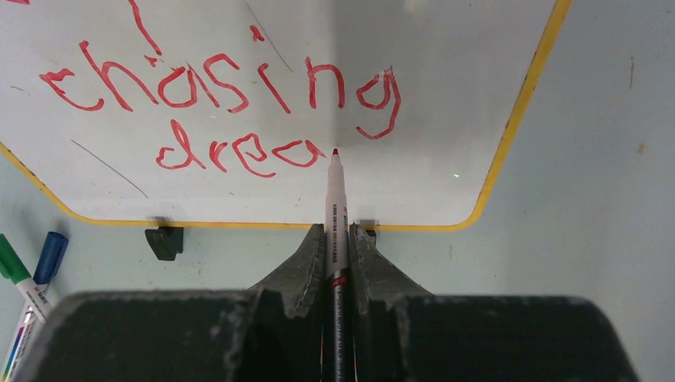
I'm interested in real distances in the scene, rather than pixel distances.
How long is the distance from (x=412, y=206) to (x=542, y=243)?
0.365 ft

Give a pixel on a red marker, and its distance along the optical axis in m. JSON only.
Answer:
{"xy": [334, 200], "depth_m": 0.154}

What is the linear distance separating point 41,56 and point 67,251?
0.617 feet

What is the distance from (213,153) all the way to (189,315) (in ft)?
0.61

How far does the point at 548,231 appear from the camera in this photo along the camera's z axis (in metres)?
0.26

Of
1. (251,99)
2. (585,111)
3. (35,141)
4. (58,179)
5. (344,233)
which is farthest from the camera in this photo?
(585,111)

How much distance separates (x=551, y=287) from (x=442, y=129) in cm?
16.4

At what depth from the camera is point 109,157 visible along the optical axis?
20.9cm

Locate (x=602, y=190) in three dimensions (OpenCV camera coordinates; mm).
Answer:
(198, -1, 256)

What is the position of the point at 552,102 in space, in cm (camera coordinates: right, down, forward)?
(16.3, -6.9, 26.1)

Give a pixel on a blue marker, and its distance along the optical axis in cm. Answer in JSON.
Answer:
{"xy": [52, 256], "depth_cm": 27.5}

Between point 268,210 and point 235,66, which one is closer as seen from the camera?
point 235,66

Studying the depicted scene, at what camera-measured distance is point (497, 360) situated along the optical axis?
3.1 cm

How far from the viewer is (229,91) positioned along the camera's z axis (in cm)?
17.2

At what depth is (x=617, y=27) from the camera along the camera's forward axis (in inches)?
10.22

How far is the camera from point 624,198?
0.837ft

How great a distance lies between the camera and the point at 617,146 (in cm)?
25.6

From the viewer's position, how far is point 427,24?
0.14 meters

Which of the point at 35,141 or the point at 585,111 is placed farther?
the point at 585,111
